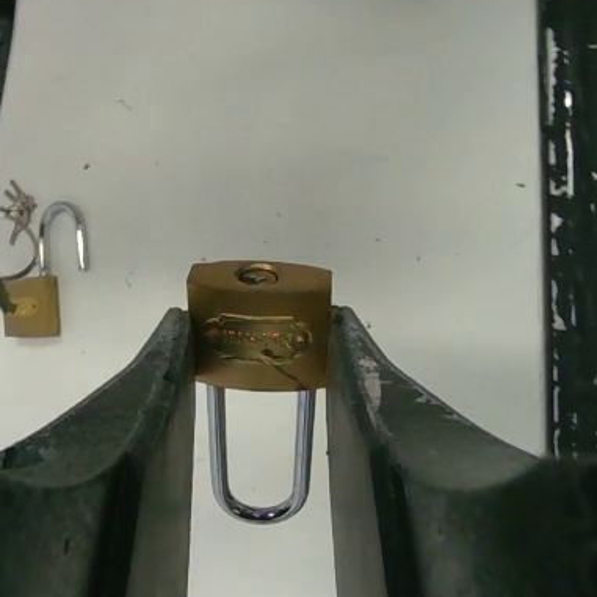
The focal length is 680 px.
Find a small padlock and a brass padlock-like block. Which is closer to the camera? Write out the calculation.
Small padlock: at (35, 292), depth ≈ 57.4 cm
Brass padlock-like block: at (260, 301), depth ≈ 13.7 cm
Depths: 13.7 < 57.4
Closer: brass padlock-like block
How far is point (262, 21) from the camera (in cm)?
44.1
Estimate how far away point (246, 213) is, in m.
0.449
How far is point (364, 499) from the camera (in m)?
0.075
